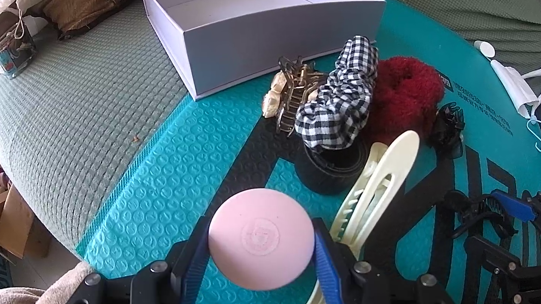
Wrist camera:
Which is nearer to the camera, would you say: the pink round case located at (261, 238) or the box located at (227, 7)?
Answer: Pretty sure it's the pink round case.
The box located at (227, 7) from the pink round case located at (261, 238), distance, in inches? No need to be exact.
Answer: It's about 12 inches.
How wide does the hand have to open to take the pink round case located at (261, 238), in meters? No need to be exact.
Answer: My estimate is 0.05 meters.
